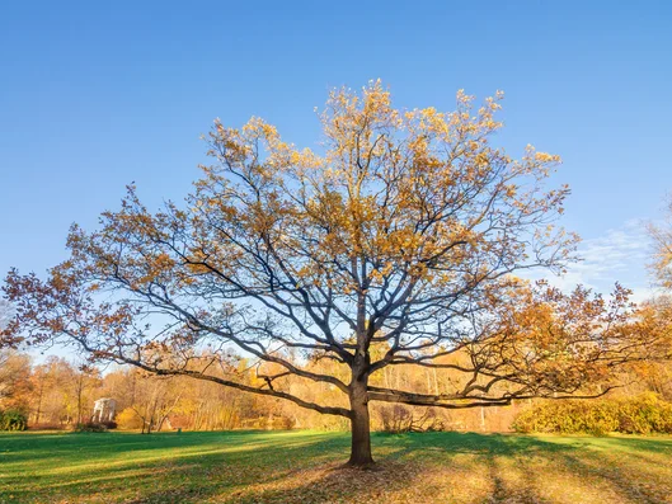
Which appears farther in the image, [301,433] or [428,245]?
[301,433]

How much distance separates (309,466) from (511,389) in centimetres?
862

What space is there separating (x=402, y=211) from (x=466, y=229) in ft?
5.41

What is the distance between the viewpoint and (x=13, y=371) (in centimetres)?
3511

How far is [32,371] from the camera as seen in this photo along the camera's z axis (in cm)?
3992

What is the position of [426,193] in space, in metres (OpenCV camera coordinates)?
(2.15, -1.40, 9.39)

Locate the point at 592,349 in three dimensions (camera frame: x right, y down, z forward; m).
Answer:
(6.08, 2.31, 9.40)

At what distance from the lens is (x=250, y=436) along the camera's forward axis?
28.6m

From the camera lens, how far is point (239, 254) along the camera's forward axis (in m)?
10.3

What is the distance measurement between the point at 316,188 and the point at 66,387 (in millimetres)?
53221

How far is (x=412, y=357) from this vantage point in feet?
39.1

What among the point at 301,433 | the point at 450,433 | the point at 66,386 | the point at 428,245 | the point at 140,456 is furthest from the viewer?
the point at 66,386

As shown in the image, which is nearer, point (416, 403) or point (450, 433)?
point (416, 403)

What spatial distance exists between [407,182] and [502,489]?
7.16 metres

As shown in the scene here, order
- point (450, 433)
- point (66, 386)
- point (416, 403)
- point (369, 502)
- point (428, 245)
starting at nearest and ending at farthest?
point (369, 502), point (428, 245), point (416, 403), point (450, 433), point (66, 386)

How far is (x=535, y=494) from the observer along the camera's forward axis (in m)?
7.64

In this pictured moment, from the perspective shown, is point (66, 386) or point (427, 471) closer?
point (427, 471)

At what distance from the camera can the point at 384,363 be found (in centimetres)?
1075

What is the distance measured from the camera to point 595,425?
2036 centimetres

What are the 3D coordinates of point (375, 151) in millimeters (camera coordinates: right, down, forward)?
(1108, -2833, 11051)

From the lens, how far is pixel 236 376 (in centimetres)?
1135

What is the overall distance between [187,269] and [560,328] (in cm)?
890

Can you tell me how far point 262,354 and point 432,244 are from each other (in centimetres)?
535
